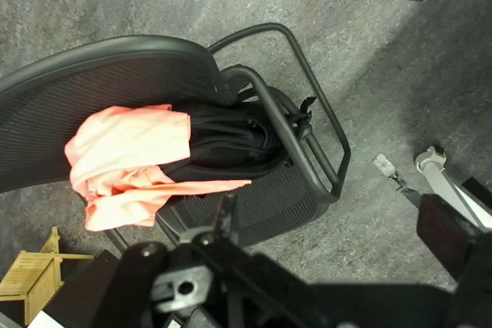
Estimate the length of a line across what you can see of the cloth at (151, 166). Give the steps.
Real size ≈ 18.1 cm
Endpoints: (126, 107), (166, 201)
Size in pixels = √((166 - 126)² + (201 - 107)²) = 102 px
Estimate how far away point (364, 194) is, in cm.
141.4
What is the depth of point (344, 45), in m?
1.235
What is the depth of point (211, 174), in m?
0.611
